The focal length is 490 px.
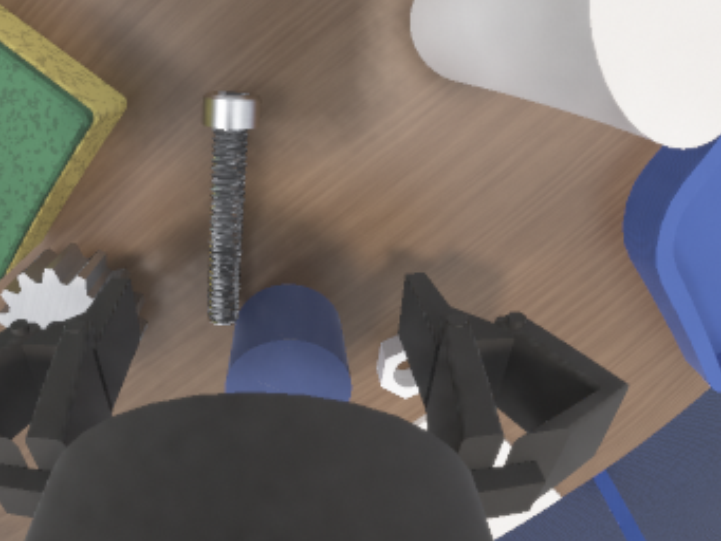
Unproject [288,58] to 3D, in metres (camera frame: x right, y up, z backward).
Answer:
(-0.018, 0.058, -0.124)

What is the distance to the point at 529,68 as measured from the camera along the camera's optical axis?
0.229ft

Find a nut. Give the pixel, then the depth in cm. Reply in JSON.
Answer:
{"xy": [385, 366], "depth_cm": 16.0}

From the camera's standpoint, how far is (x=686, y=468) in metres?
1.446

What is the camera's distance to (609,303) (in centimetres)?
17.6

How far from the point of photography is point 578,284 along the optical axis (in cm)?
17.0

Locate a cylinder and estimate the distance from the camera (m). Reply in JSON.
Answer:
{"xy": [288, 345], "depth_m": 0.126}

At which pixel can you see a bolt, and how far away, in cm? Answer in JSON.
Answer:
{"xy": [227, 197], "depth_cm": 12.7}

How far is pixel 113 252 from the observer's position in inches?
5.53

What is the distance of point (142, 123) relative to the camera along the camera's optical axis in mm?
125

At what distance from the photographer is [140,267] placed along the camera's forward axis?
144 millimetres

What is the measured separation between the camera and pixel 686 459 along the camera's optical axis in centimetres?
141.8
